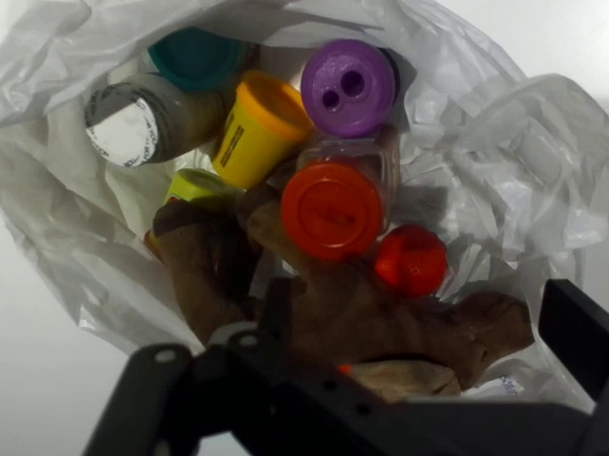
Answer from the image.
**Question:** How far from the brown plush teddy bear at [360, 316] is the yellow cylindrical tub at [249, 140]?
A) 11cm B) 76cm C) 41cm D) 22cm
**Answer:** A

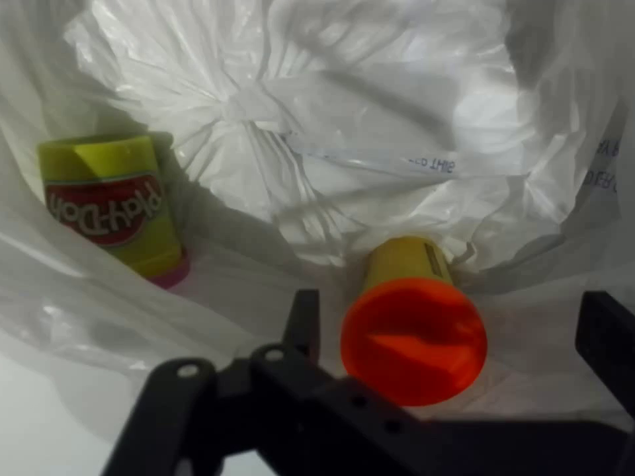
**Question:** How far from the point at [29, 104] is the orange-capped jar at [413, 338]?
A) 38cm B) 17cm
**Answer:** B

